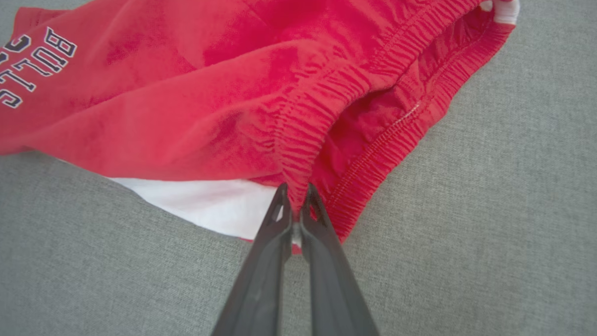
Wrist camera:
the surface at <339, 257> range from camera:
6.6 centimeters
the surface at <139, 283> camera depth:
13.2 centimeters
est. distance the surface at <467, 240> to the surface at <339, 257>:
8.8 centimeters
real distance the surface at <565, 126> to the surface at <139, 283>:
25.2 centimeters
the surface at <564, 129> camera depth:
12.7 centimeters
